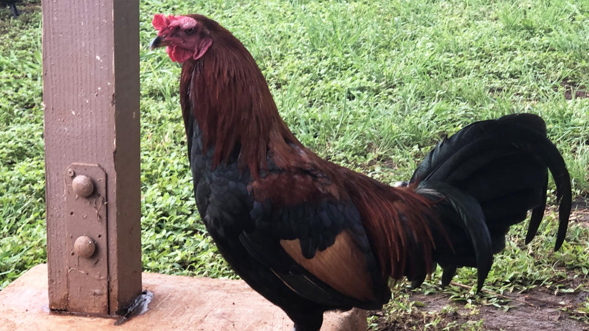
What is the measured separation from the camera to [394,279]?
2445 mm

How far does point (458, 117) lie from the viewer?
486 cm

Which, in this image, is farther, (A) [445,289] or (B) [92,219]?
(A) [445,289]

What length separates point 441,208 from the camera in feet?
7.93

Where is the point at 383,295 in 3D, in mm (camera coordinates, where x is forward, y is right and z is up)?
(2354, 352, -514)

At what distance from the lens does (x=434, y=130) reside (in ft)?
15.5

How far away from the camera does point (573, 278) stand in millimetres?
3379

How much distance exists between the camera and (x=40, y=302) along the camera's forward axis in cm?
255

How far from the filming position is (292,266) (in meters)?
2.18

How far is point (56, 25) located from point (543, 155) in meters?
1.91

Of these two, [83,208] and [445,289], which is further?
[445,289]

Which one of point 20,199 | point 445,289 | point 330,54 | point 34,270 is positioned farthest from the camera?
point 330,54

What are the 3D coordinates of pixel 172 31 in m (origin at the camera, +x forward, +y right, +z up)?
(2.17, -0.44, 0.49)

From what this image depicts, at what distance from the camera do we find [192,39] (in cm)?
216

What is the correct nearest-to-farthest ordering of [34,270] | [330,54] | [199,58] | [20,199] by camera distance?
[199,58] → [34,270] → [20,199] → [330,54]

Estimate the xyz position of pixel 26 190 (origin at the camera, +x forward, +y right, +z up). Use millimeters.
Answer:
(4109, -1847, -171)

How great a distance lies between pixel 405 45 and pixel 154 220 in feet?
10.6

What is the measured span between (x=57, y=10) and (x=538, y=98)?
13.6 ft

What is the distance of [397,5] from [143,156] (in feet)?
11.5

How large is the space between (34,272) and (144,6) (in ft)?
15.8

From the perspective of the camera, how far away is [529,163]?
2.37 m

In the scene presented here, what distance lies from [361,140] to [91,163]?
8.92 ft
